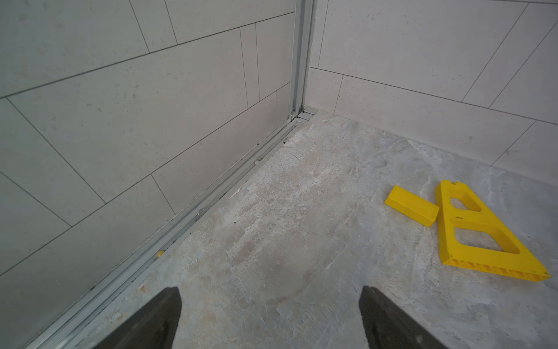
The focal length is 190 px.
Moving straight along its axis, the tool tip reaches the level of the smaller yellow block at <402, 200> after 16.9 centimetres.
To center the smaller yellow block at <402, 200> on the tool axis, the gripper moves 18.2 centimetres right and 5.4 centimetres down.
